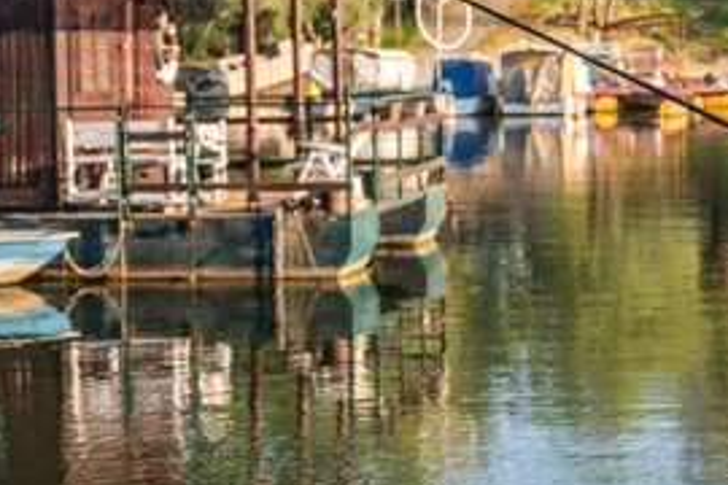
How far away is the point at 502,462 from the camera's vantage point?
14116 mm

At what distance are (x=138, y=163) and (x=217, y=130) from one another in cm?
156

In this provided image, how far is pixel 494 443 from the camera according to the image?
14.8 meters

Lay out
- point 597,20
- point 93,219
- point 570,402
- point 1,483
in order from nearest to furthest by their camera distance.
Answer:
1. point 1,483
2. point 570,402
3. point 93,219
4. point 597,20

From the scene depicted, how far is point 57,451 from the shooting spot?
48.4 feet

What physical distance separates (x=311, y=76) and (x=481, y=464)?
4597cm

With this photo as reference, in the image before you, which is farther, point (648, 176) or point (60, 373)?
point (648, 176)

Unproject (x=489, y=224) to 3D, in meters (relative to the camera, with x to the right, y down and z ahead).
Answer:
(1.75, -0.25, 30.42)

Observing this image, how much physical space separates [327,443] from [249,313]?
21.5ft

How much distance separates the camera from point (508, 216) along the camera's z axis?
31.5m

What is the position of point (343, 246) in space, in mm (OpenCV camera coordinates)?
(-214, 43, 22985)

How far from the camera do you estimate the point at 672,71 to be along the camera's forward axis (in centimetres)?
6765

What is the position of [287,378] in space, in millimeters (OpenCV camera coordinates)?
(-625, 1107, 17664)

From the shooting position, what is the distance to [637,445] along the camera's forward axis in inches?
570

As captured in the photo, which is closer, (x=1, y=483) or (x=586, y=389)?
(x=1, y=483)

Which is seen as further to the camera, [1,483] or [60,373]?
[60,373]

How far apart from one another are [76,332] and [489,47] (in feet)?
167

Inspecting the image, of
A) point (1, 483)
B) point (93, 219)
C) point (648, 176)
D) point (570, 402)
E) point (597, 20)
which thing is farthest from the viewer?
point (597, 20)

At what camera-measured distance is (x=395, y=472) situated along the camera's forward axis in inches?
547

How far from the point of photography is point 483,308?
21.7 meters

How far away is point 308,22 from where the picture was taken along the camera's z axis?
2522 inches

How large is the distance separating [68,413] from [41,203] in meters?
8.24

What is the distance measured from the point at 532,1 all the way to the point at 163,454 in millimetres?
58775
